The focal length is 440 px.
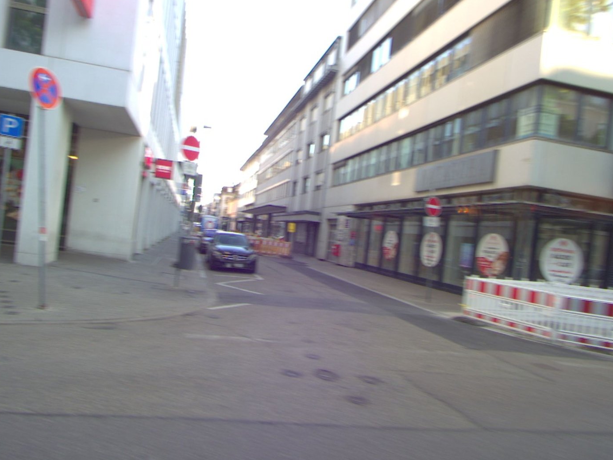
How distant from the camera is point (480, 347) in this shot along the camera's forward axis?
791 centimetres

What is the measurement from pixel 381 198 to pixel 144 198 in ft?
39.0

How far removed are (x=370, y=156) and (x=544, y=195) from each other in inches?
497

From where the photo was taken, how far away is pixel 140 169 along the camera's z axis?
1381cm

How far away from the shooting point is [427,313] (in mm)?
11968

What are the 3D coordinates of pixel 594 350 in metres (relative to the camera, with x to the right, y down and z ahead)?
(6.74, 2.74, 10.79)

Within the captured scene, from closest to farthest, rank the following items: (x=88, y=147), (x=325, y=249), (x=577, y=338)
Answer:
(x=577, y=338) < (x=88, y=147) < (x=325, y=249)

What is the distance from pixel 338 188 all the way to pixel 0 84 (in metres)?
22.1

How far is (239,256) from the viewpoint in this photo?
52.5 ft

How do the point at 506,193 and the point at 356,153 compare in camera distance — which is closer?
the point at 506,193

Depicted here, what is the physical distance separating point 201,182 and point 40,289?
7.41m

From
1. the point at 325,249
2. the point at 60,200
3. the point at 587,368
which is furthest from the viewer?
the point at 325,249

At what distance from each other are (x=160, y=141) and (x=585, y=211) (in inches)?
669

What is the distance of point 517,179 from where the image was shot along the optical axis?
13.8 m

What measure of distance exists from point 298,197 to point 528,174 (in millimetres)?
28153

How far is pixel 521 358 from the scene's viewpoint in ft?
24.5

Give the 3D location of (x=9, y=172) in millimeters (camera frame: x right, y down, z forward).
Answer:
(-8912, -1651, 12504)

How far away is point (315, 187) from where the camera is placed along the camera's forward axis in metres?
36.0

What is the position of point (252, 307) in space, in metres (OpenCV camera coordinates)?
(-1.15, 1.57, 9.11)

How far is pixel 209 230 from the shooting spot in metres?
30.4

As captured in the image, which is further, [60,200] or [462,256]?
[462,256]

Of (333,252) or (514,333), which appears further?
(333,252)

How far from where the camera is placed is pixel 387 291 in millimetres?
16621
